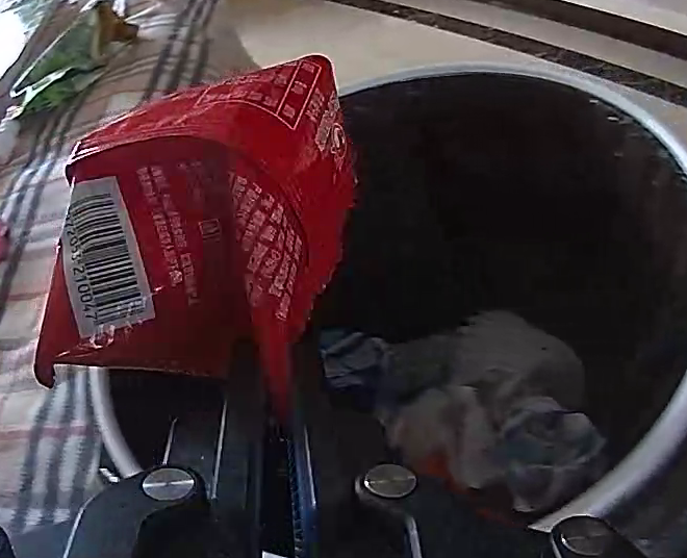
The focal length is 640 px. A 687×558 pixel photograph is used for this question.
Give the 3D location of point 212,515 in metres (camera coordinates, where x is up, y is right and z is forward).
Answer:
(-0.032, -0.016, 0.080)

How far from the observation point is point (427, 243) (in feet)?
1.009

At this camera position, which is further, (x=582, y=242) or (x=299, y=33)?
(x=299, y=33)

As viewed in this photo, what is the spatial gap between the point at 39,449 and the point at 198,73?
0.901 ft

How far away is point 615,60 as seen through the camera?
3.333ft

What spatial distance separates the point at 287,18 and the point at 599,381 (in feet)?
4.669

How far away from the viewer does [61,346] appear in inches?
4.79

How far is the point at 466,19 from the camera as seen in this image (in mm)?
1241

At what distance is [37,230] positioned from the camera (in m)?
0.301

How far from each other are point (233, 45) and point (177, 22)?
0.190ft

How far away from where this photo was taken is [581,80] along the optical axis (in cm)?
21.6

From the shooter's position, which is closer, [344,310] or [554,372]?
[554,372]

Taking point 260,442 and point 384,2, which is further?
point 384,2

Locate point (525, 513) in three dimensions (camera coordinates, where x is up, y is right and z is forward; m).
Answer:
(-0.085, 0.066, 0.214)

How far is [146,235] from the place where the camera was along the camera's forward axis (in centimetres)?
11.9

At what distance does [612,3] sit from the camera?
97.8 centimetres

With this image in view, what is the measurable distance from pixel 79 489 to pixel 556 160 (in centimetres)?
21.4
